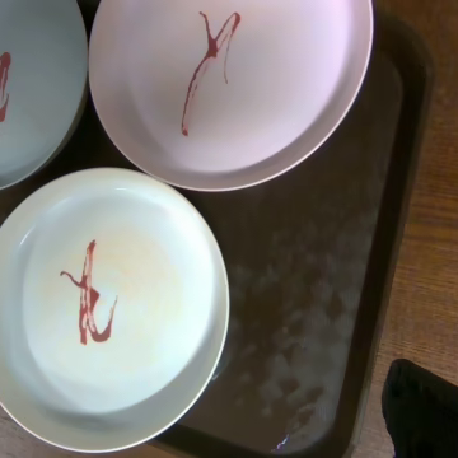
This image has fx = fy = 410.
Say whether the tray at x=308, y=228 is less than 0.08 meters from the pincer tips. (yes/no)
no

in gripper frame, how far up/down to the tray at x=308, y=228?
0.040 meters down

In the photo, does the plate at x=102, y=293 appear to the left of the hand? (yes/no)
yes

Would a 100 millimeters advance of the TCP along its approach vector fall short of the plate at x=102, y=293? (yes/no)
yes

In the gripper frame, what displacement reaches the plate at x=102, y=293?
0.060 meters left; 0.096 meters down; 0.179 meters forward

